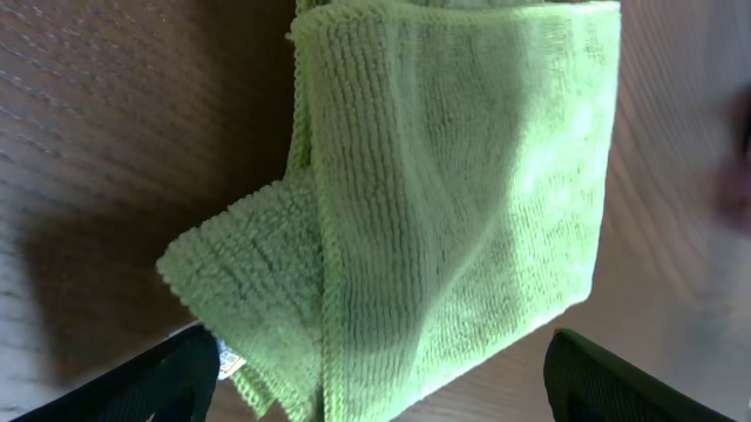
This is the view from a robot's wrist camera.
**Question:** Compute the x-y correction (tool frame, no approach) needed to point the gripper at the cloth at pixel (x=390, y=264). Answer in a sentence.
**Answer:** Go 0.4 cm to the right and 1.5 cm up.

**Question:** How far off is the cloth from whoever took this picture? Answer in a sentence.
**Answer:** I'd say 10.1 cm.

